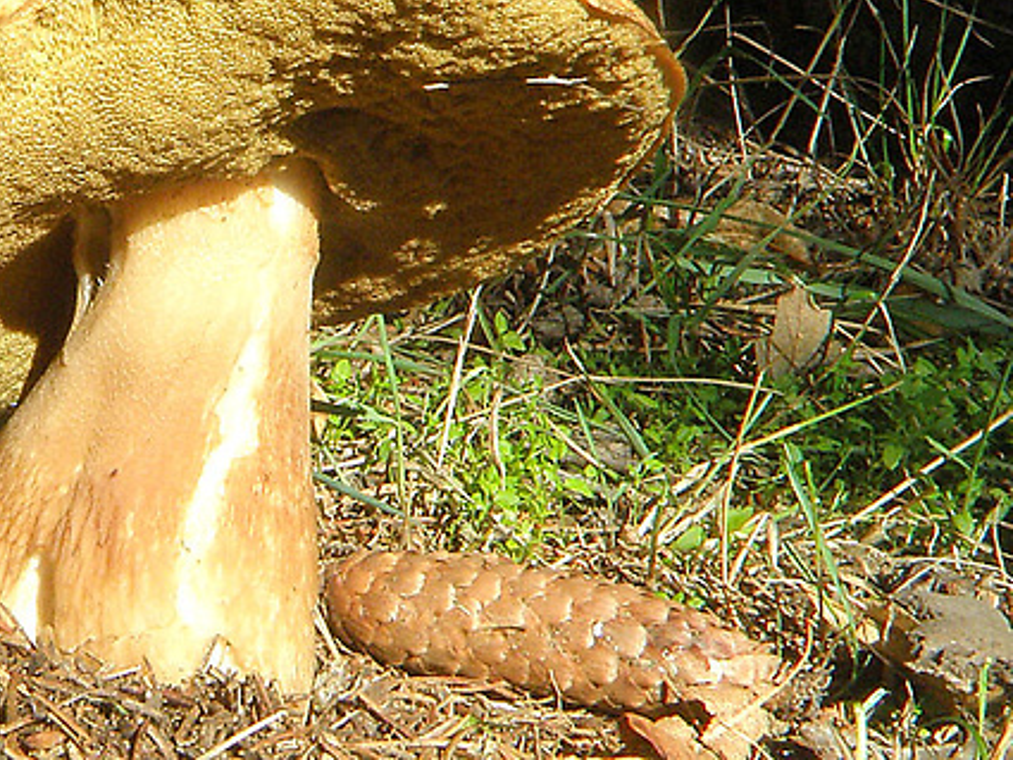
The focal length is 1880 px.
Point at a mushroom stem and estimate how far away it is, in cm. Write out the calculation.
Position in the image: (165, 449)
Edges: (108, 663), (241, 182)
Apparent span = √((241 − 108)² + (663 − 182)²) = 499 px
Actual span ≈ 12.2 cm
Distance = focal length × actual span ÷ apparent span = 1880 × 12.2 ÷ 499 = 46.0 cm
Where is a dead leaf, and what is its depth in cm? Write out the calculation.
Position in the image: (794, 337)
Edges: (773, 377), (811, 296)
Apparent span = √((811 − 773)² + (377 − 296)²) = 89 px
Actual span ≈ 2.8 cm
Distance = focal length × actual span ÷ apparent span = 1880 × 2.8 ÷ 89 = 59.1 cm
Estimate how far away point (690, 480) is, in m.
0.546
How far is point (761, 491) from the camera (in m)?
0.544
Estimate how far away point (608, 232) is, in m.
0.641
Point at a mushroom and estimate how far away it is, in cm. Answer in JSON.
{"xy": [134, 234], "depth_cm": 46.4}
